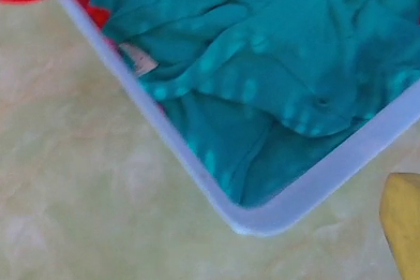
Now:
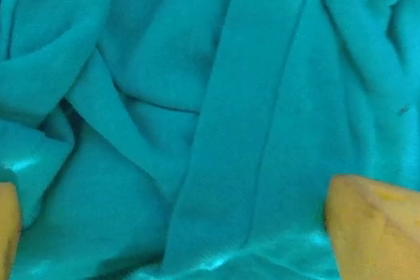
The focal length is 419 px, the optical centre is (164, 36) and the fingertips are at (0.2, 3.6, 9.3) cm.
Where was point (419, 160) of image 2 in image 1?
[352, 59]
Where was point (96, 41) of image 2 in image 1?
out of view
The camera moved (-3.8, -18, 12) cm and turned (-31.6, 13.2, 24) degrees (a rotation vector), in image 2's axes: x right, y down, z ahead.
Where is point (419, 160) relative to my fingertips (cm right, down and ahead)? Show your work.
In image 1: (352, 59)
Lens distortion: small
Without the rotation = (352, 59) rotated by (31.6, -13.2, -24) degrees = (209, -249)
Parallax in y = -249 − 160 = -409 px
Pixels from centre = -249 − 36 = -285 px
Depth = (focal length × move down − pixels from centre × move ahead) / parallax = (419 × (-18) − (-285) × 12) / (-409) = (-7542 − (-3420)) / (-409) = -4122 / (-409) = 10.1 cm
Right of the camera = (x − centre x) × depth / focal length = (419 − 164) × 10.1 / 419 = 6.1 cm
Down from the camera = (y − centre y) × depth / focal length = (160 − 36) × 10.1 / 419 = 3.0 cm
Offset = (right, down, depth) − fingertips = (6.1, 3.0, 10.1) − (0.2, 3.6, 9.3) = (5.9, -0.6, 0.8) cm
Between the fingers? no
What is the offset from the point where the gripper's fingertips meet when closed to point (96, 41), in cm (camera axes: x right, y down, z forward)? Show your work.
In image 1: out of view, so can't triangulate
Depth by eye ≈ 9.4 cm
Right of the camera = (x − centre x) × depth / focal length = (96 − 164) × 9.4 / 419 = -1.5 cm
Down from the camera = (y − centre y) × depth / focal length = (41 − 36) × 9.4 / 419 = 0.1 cm
Offset = (right, down, depth) − fingertips = (-1.5, 0.1, 9.4) − (0.2, 3.6, 9.3) = (-1.7, -3.5, 0.1) cm
Between the fingers? no
